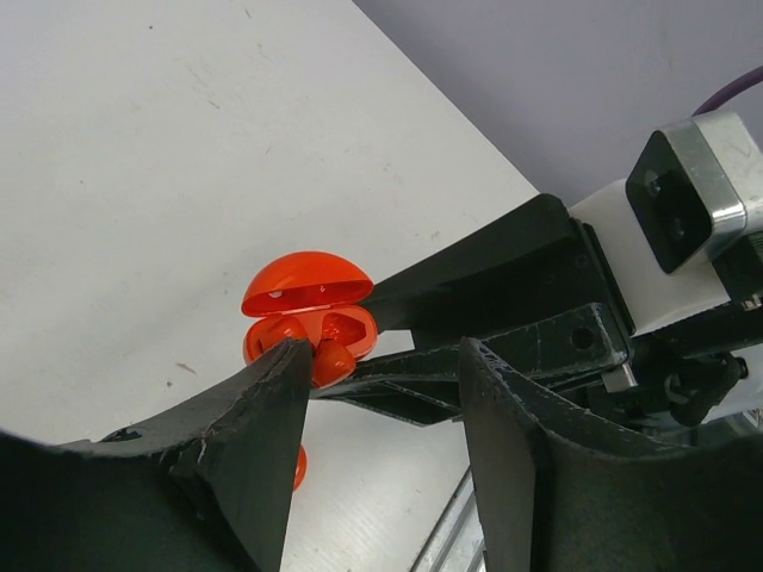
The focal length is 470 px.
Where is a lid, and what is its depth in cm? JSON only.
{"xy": [301, 280], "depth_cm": 16.2}
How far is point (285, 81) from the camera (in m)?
0.515
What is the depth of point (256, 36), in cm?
52.4
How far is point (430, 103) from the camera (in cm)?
61.4
